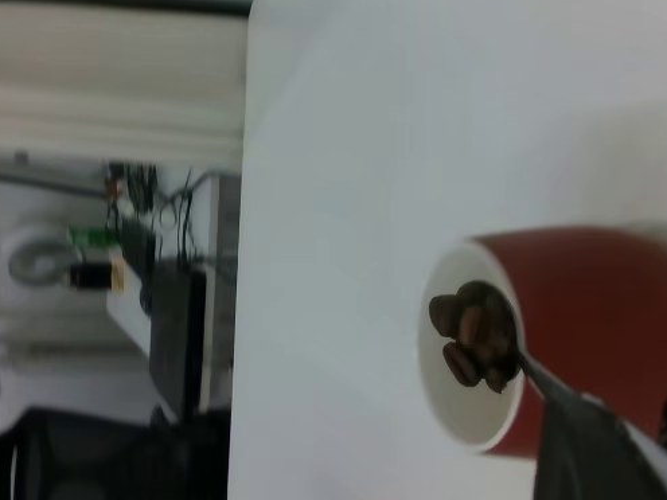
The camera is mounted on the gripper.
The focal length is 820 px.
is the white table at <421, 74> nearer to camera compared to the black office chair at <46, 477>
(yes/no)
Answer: Yes
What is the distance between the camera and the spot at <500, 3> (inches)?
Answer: 17.0 in
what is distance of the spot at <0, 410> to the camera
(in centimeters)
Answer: 303.9 cm
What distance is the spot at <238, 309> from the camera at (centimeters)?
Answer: 87.3 cm
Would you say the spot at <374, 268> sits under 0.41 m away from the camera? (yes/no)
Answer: No
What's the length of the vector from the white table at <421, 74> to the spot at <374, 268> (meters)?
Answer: 0.138 m
